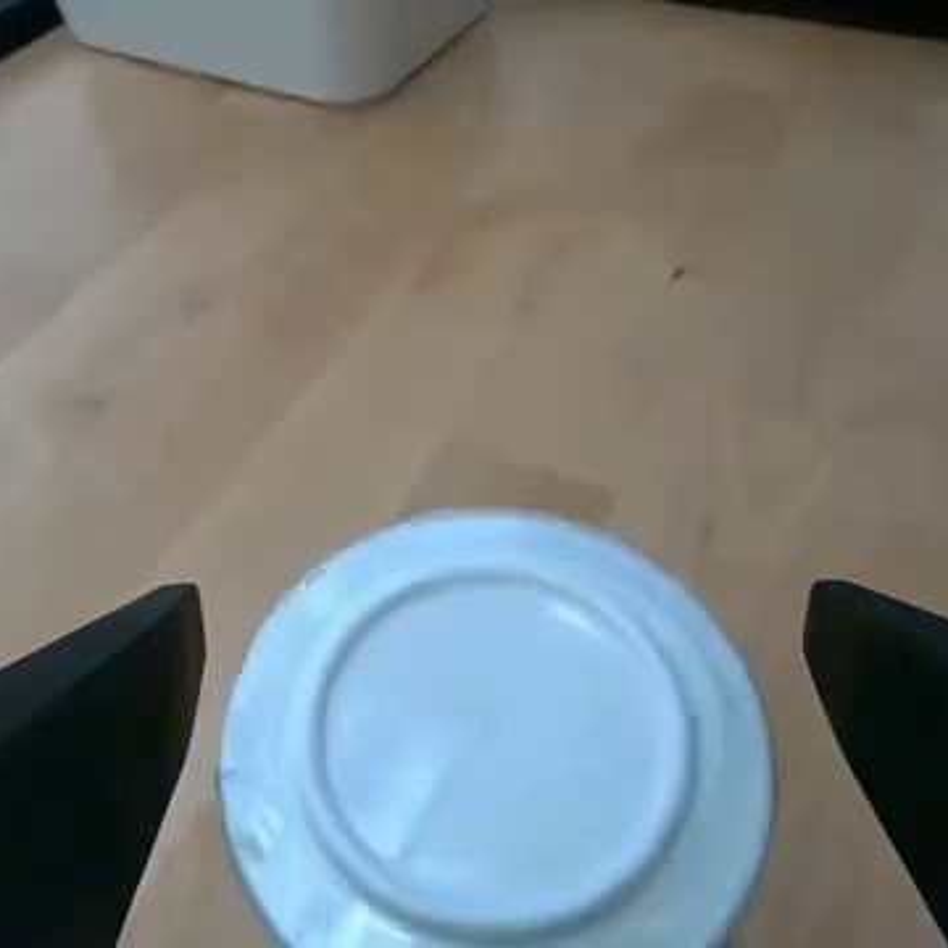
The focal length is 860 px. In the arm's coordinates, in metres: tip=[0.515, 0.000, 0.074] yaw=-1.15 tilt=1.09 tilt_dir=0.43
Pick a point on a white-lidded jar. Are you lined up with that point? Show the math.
White-lidded jar: pixel (496, 772)
Where the gripper would land if lowered straight down: (481, 840)
Gap right in the picture ≈ -0.003 m
Gap up in the picture ≈ -0.034 m (as if seen from straight overhead; perspective puts the point's pixel above the landing spot)
Picture right, in the arm's axes = (cos(yaw), sin(yaw)) = (cos(-1.15), sin(-1.15)) = (0.408, -0.913)
Picture up, in the arm's axes = (-sin(yaw), cos(yaw)) = (0.913, 0.408)
Move = gap right × picture right + gap up × picture up = -0.003 × (0.408, -0.913) + (-0.034) × (0.913, 0.408) = (-0.032, -0.011) m
Goal = tip + move = (0.515, 0.000) + (-0.032, -0.011) = (0.483, -0.011) m
Distance to move = √((-0.032)² + (-0.011)²) = 0.034 m
Lined up (within 0.02 m)? 0.034 ≥ 0.02, so no
